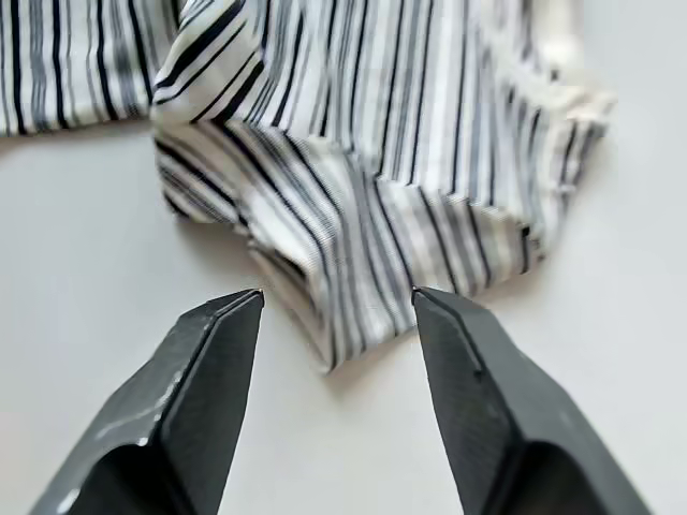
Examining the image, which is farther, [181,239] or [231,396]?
[181,239]

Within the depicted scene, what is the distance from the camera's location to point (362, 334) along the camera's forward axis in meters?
0.145

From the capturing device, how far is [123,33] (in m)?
0.146

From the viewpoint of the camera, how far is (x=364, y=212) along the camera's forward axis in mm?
153

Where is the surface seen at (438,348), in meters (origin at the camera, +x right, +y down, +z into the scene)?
(0.024, 0.017, 0.079)

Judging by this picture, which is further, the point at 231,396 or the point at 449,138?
the point at 449,138

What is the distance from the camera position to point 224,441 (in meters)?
0.071

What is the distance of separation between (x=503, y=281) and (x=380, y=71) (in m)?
0.122

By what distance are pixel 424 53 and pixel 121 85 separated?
145 millimetres

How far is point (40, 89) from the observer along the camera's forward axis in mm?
140

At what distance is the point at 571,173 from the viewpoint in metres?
0.171

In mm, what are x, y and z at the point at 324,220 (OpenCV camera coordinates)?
(-8, -25, 143)

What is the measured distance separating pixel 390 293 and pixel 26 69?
0.191 meters

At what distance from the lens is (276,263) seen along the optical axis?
14.0 centimetres

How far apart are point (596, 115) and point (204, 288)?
221 millimetres

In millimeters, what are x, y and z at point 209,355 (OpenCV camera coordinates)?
(-27, 16, 66)

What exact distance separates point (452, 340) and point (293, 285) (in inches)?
3.31

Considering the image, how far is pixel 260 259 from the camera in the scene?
0.461 ft

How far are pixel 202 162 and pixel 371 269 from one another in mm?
88

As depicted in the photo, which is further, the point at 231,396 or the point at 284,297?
the point at 284,297

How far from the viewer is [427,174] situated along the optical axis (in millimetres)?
159
